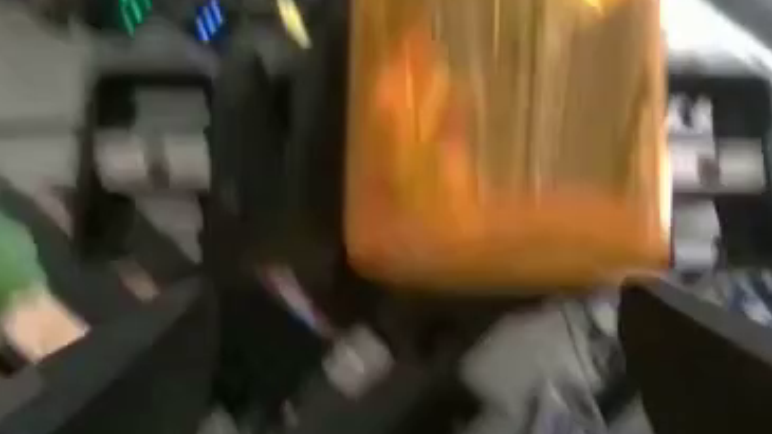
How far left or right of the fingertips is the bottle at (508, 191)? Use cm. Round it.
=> Roughly 1 centimeter to the right for the bottle at (508, 191).
